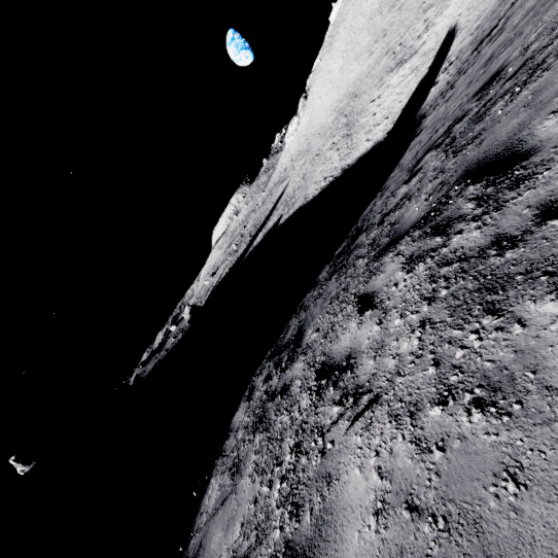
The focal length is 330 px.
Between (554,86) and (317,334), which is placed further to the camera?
(317,334)

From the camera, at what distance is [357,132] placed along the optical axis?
39456 millimetres

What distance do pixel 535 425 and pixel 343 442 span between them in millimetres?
1567

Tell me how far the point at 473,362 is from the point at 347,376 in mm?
1565

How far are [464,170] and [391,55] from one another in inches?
1735

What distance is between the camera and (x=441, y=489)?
5.63 feet

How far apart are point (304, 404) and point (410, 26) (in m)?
46.1

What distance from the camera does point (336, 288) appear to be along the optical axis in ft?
21.3

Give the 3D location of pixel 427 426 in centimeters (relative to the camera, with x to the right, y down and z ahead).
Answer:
(93, 93, 206)

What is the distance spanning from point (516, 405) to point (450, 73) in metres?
24.2

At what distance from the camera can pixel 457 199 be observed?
3763mm

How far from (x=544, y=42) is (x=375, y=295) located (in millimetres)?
4250

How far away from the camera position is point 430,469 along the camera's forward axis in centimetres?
184

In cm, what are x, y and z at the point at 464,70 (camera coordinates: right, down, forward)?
(797, -892, 1515)

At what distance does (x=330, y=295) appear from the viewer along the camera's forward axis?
6437 mm

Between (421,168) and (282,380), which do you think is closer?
(282,380)

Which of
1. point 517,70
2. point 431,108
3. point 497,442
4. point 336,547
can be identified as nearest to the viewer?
point 497,442

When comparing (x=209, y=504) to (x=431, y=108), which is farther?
(x=431, y=108)

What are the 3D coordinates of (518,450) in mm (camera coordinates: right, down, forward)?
(1093, 789, 1529)

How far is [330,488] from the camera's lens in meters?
2.53

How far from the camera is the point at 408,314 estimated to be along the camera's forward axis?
314cm

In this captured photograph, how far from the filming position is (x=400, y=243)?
177 inches

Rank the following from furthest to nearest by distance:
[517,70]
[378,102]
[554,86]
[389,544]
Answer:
[378,102] → [517,70] → [554,86] → [389,544]
